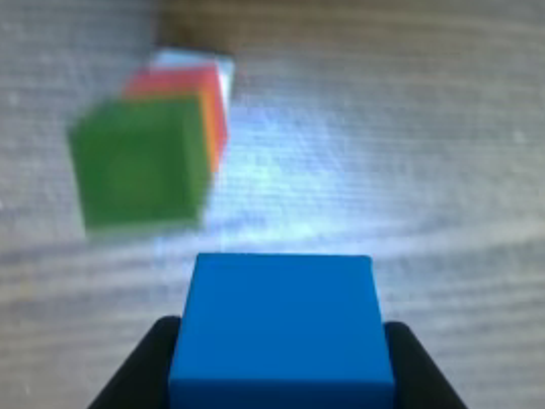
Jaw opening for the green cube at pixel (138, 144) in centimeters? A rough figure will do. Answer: Maybe 3 cm.
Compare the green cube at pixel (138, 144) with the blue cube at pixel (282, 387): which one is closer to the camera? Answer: Going with the blue cube.
